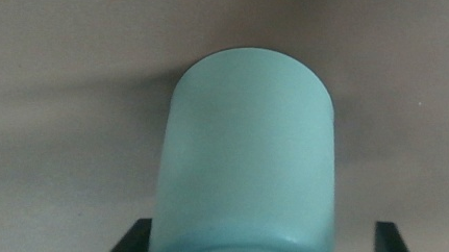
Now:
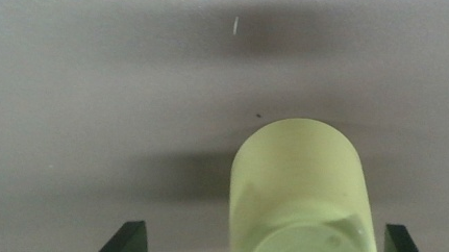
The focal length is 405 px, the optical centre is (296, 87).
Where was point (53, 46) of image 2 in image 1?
out of view
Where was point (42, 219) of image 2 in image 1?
out of view
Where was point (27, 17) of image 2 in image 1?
out of view
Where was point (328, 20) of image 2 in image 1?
out of view
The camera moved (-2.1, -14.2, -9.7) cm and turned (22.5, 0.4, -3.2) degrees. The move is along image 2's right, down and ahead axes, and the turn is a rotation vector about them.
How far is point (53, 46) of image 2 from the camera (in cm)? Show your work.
Same point in image 1: out of view, so can't triangulate
Depth ≈ 21.2 cm
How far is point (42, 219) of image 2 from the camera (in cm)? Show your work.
Same point in image 1: out of view, so can't triangulate
Depth ≈ 23.0 cm
